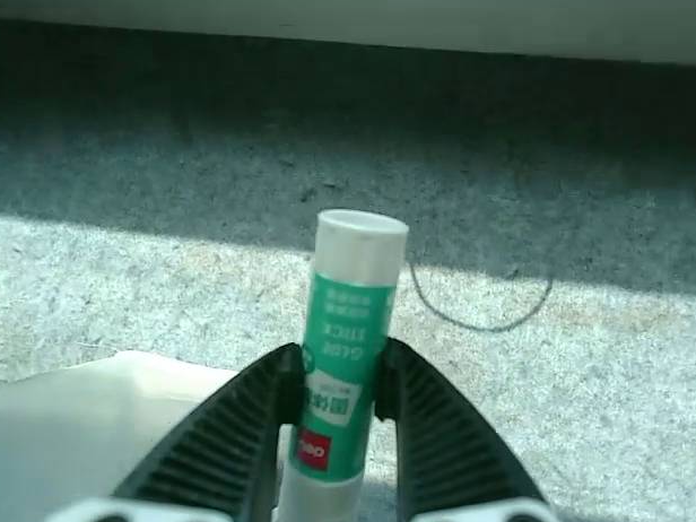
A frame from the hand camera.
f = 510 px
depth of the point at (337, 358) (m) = 0.119
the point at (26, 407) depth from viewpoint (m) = 0.329
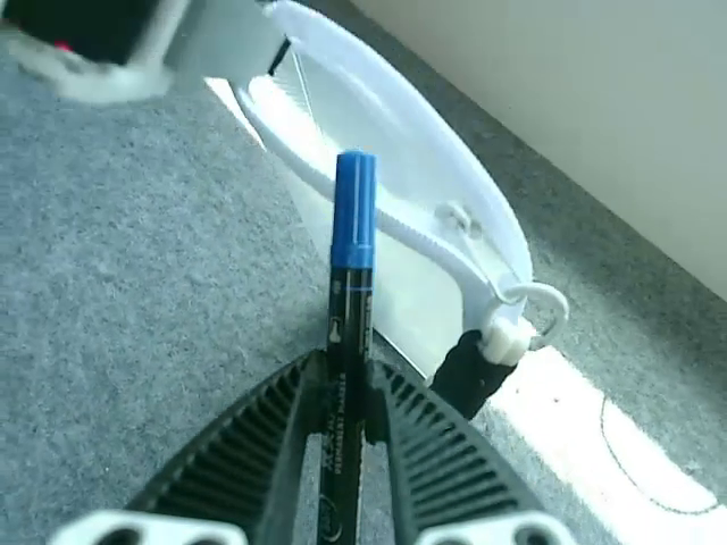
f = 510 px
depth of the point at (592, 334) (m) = 0.387
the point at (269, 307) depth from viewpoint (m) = 0.330
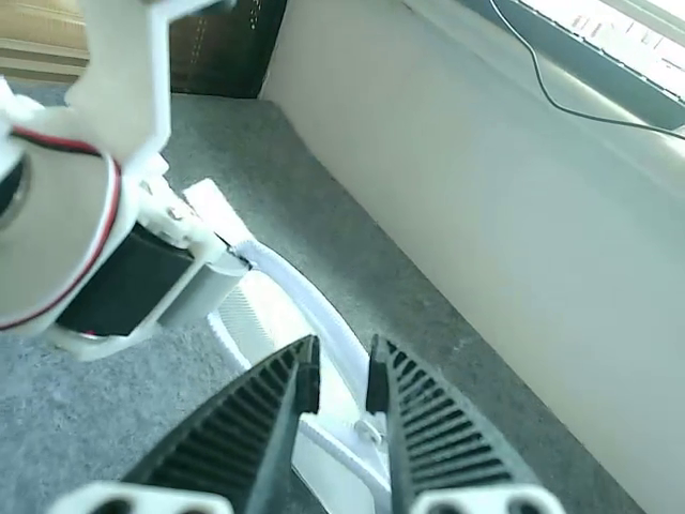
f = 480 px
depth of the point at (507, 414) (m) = 0.463
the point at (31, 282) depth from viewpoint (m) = 0.104
